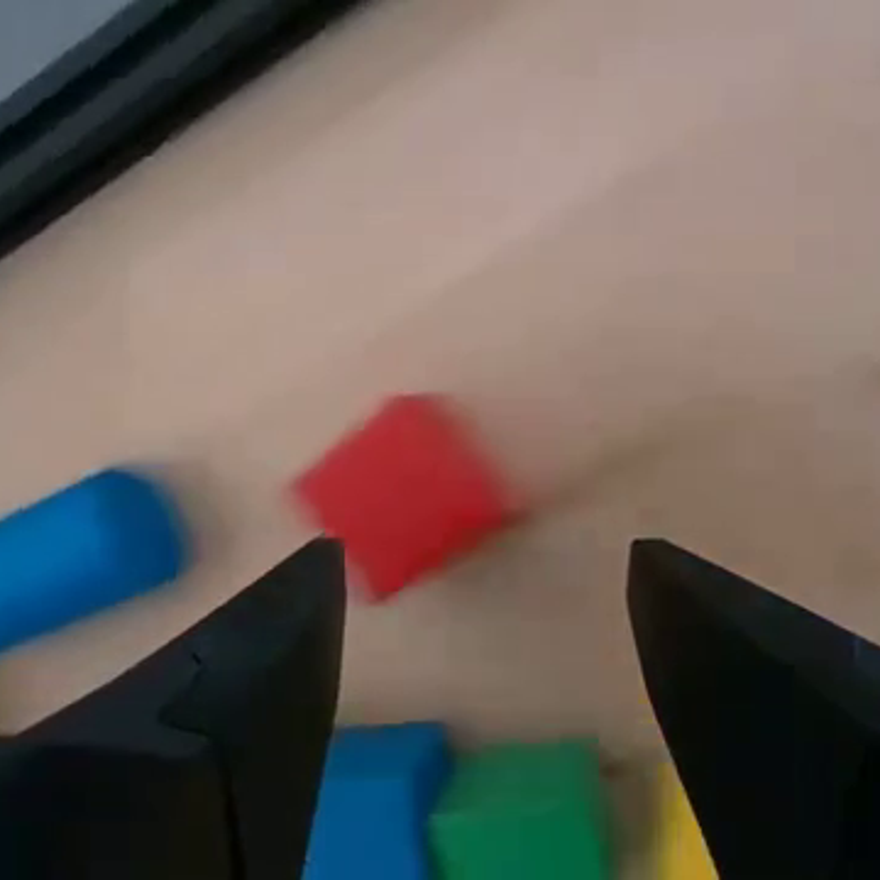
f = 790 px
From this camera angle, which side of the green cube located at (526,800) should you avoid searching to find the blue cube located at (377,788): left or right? right
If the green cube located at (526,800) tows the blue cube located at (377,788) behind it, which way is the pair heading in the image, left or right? right
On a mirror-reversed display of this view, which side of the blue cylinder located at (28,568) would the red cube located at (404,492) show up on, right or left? left
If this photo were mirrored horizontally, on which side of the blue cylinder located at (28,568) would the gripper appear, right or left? left
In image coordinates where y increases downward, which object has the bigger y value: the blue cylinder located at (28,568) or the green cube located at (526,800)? the green cube
